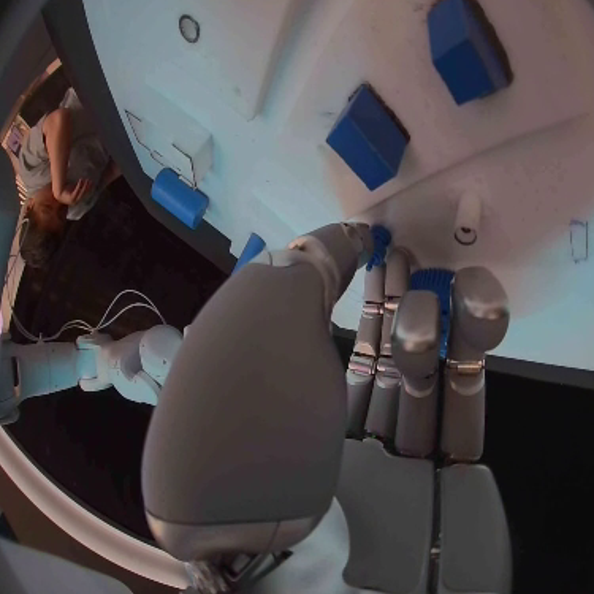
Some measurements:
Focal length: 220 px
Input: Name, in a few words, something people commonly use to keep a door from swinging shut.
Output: A doorstop
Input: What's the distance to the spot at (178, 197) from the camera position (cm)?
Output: 19.8 cm.
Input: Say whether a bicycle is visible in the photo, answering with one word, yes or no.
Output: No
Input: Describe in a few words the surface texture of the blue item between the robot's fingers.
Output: Ridged, with raised bumps
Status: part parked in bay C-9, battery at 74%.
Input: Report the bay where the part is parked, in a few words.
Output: Bay C-9
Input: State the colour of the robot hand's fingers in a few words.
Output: Metallic grey
